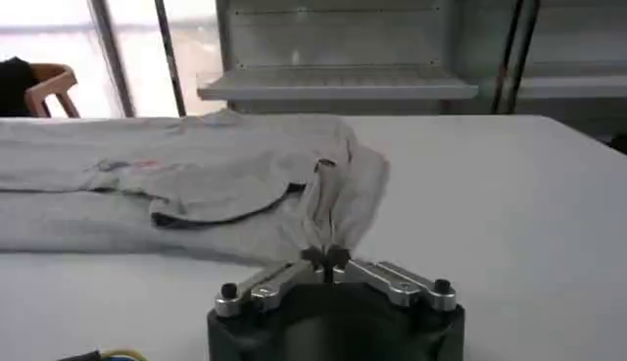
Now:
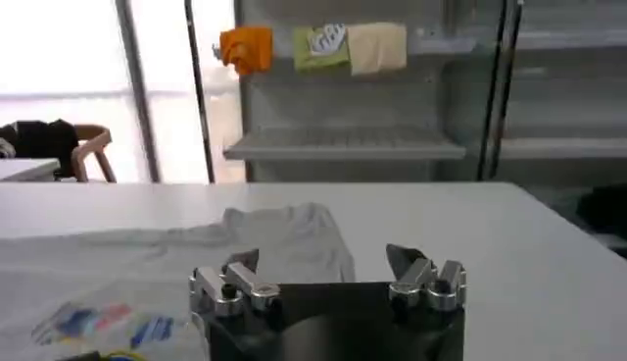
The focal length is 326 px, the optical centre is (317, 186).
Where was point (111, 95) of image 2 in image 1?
[73, 29]
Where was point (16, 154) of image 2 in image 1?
out of view
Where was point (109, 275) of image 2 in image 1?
out of view
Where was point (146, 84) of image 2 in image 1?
[112, 17]
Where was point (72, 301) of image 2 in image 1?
out of view
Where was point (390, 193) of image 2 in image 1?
[391, 127]
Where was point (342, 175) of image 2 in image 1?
hidden
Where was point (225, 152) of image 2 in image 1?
[201, 91]
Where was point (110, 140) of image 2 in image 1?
[74, 81]
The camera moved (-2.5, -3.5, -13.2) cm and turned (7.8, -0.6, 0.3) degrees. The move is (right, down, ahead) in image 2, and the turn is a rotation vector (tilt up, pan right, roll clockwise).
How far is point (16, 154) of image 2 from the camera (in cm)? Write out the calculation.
In image 1: out of view, so can't triangulate
Depth by eye ≈ 159.6 cm
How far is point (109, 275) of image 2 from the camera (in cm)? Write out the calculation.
In image 1: out of view, so can't triangulate
Depth by eye ≈ 39.2 cm
